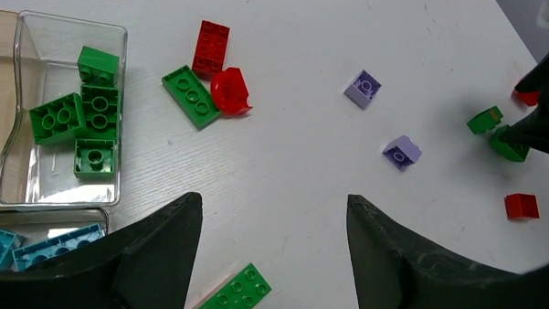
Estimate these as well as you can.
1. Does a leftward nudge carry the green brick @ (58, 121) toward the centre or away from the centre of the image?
Away from the centre.
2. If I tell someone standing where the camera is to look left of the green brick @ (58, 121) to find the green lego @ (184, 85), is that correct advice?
No.
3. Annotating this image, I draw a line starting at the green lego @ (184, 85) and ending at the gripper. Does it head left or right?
Right.
